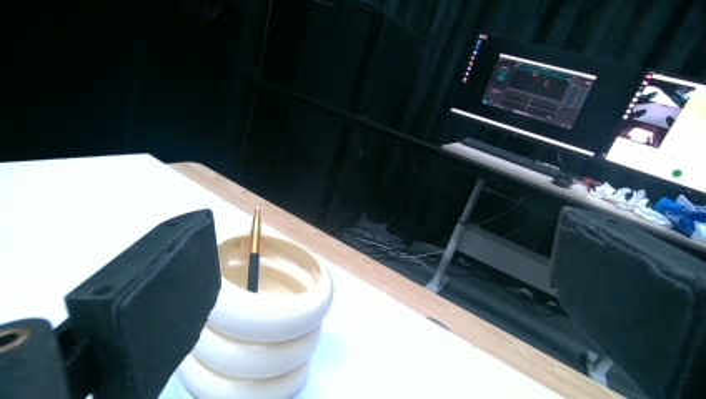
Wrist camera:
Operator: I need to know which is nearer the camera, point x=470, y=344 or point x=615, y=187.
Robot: Point x=470, y=344.
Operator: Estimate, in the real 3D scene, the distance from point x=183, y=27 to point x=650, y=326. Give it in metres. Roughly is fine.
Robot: The distance is about 1.6 metres.
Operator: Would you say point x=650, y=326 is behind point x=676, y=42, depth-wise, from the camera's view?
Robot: no
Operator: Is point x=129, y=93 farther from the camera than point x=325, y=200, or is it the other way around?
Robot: The farther one is point x=325, y=200.
